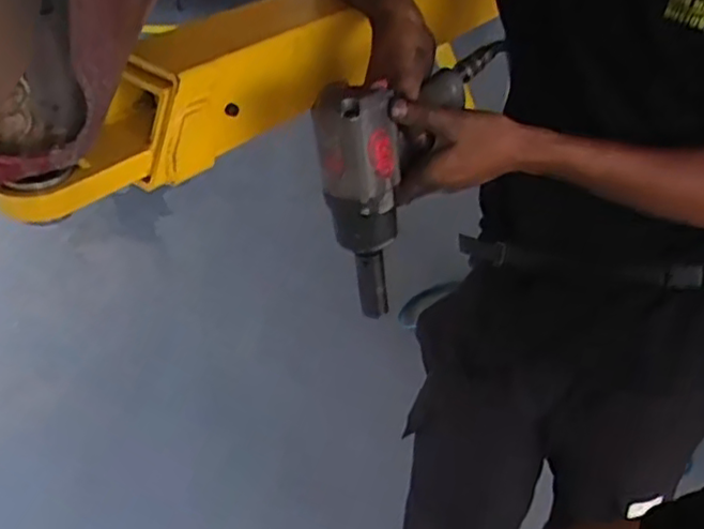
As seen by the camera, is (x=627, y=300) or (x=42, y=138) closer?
(x=42, y=138)

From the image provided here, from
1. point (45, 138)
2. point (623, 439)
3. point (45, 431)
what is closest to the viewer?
point (45, 138)

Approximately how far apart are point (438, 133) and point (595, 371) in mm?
336

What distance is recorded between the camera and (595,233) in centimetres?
74.8

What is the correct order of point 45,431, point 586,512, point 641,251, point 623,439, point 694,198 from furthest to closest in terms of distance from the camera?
point 45,431 > point 586,512 > point 623,439 > point 641,251 > point 694,198

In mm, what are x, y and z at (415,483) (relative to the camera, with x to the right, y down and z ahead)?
(98, 337, 1093)

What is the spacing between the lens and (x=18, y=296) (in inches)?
81.11

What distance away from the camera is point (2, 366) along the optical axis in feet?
6.305

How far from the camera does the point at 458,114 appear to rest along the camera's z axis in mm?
653

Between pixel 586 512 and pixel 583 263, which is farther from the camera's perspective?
pixel 586 512

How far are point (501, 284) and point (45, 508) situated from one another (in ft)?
5.617

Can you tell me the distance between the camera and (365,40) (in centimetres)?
72.3

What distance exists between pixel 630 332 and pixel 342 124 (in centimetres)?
39.5

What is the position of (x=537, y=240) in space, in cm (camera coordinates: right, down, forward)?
(21.1, -2.7, 80.8)

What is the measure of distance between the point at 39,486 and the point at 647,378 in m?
1.773

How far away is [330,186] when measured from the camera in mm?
664

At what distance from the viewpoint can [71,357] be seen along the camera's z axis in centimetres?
210.5

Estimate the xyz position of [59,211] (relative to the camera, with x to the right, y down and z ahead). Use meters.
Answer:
(-0.255, -0.046, 0.620)

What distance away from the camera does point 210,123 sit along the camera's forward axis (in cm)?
70.1

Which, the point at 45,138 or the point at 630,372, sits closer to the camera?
the point at 45,138

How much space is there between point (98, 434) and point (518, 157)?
1.866 meters

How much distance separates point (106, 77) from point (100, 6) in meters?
0.037

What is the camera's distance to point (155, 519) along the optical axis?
2198 mm
